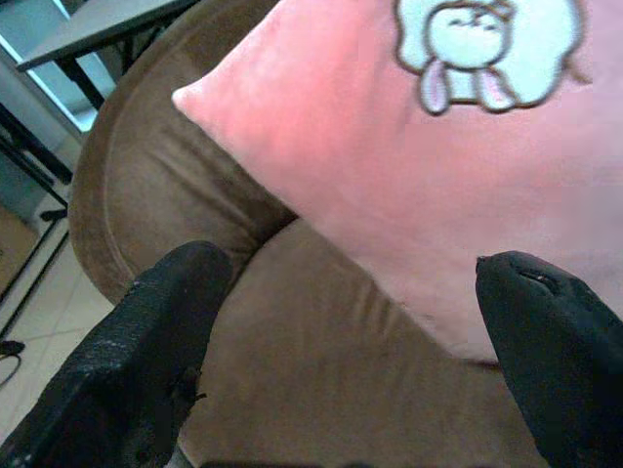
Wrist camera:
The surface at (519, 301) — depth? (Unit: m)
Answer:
The camera is 0.082m from the surface at (519, 301).
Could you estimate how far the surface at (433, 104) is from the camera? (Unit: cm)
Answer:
Its depth is about 21.4cm.
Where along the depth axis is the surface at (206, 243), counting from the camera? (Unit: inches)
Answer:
Close to 4.1in.
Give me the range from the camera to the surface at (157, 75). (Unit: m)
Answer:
0.602m or so.
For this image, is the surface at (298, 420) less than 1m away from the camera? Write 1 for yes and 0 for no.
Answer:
1
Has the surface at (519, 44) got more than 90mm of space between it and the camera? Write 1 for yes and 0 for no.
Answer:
1
